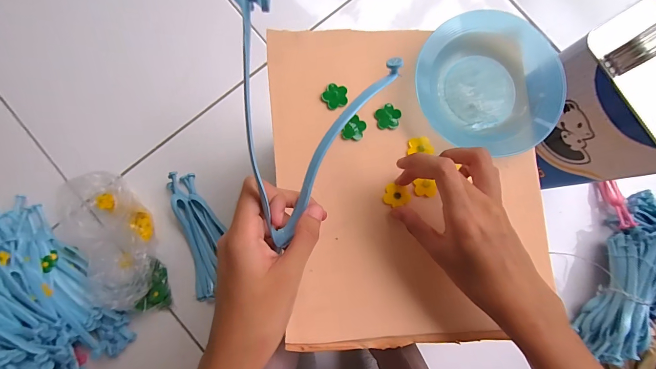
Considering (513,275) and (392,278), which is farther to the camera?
(392,278)

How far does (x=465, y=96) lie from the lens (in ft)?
0.967

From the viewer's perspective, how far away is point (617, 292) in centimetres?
47.6

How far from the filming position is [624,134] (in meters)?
0.332

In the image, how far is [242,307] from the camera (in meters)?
0.186

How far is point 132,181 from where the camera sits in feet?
1.580

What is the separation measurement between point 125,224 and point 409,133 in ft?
1.316

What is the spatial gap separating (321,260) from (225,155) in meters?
0.369

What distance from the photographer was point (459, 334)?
0.271 metres

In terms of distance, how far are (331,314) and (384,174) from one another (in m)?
0.131

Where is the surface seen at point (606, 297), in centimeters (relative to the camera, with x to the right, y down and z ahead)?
(42.5, 17.2, 48.9)

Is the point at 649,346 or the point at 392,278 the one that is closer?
the point at 392,278

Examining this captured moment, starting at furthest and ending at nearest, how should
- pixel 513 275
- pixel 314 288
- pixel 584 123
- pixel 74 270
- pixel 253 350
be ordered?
pixel 74 270, pixel 584 123, pixel 314 288, pixel 513 275, pixel 253 350

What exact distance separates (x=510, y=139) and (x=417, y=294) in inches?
6.31

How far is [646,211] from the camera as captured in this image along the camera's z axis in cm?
50.8

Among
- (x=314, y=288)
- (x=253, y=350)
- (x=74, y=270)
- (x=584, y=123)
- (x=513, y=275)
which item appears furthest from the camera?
(x=74, y=270)

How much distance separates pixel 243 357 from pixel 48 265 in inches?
16.50

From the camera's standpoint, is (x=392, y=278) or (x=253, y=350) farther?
(x=392, y=278)

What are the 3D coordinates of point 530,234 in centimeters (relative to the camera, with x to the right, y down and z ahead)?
(18.1, 4.5, 28.7)

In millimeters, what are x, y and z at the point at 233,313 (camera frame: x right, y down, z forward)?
(-56, 76, 188)

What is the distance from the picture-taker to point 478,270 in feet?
0.720

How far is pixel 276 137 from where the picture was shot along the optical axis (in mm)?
284

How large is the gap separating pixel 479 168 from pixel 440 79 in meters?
0.102
